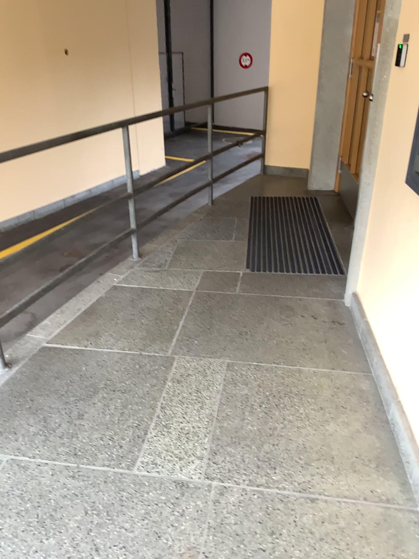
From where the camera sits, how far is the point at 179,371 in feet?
7.02

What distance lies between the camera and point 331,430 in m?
1.78

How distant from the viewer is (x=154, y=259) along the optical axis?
325 cm

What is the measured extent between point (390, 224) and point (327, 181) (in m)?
2.62

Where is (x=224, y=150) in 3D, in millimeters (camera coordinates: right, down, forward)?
(161, -1219, 4598)

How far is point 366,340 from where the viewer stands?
2.15 m

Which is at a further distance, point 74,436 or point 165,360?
point 165,360

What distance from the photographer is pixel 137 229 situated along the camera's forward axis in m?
3.34

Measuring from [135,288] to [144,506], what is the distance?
1557 millimetres

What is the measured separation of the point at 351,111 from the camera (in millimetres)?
4082

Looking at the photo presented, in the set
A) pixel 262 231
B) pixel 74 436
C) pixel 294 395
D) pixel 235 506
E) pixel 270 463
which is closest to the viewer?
pixel 235 506

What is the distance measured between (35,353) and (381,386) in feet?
5.27

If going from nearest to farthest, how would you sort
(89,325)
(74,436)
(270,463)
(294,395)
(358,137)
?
(270,463)
(74,436)
(294,395)
(89,325)
(358,137)

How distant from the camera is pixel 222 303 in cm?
270

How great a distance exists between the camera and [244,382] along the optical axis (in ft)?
6.76

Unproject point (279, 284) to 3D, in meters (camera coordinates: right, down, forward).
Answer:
(0.45, 0.07, 2.91)

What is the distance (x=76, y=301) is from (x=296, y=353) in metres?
1.31

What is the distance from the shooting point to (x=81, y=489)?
1.56m

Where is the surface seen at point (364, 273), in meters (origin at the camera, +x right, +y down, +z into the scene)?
(0.75, 0.00, 2.23)

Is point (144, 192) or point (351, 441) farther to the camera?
point (144, 192)

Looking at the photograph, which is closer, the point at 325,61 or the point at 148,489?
the point at 148,489

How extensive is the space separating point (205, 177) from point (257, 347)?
235cm

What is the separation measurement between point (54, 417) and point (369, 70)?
3649mm
